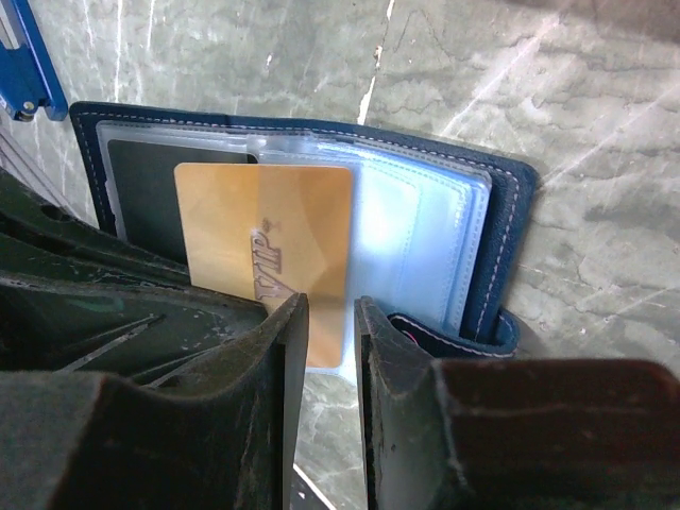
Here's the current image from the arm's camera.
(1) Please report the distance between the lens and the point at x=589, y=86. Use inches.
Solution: 3.6 in.
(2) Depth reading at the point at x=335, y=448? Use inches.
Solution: 8.4 in.
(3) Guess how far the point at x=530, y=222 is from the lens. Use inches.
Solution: 4.3 in.
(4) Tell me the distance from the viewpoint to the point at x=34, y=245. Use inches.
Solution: 5.1 in.
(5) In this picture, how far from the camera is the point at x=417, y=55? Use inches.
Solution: 4.5 in.
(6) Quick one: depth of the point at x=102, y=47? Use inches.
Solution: 9.6 in.
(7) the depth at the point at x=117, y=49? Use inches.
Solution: 9.1 in.
